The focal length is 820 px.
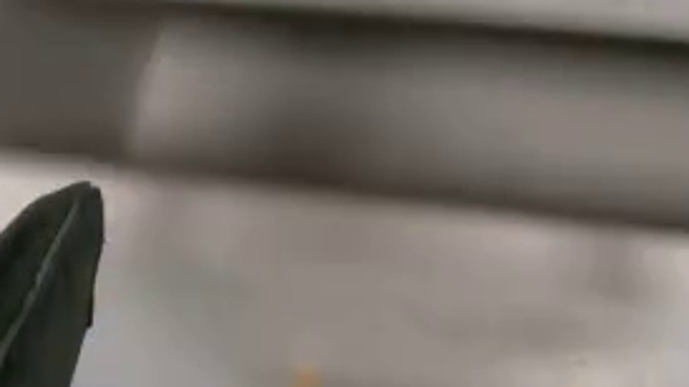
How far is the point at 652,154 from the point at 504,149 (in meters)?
0.065

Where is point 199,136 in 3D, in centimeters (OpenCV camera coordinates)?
(-6.7, -2.6, 38.6)

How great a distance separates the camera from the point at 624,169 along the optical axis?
1.195 feet

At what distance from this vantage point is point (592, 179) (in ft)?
1.198

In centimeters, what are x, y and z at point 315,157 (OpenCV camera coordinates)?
(-1.3, -1.7, 38.2)

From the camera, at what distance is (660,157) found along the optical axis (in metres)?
0.363

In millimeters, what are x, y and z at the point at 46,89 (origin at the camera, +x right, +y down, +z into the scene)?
(-106, -37, 295)

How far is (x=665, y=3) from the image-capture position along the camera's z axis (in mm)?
169

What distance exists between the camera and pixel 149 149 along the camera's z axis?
0.380 meters

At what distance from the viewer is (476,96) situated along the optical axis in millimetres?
380

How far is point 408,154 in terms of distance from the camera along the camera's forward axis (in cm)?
37.8

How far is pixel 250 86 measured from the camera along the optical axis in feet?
1.309

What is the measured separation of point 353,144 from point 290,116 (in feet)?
0.107

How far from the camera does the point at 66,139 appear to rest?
31.4cm
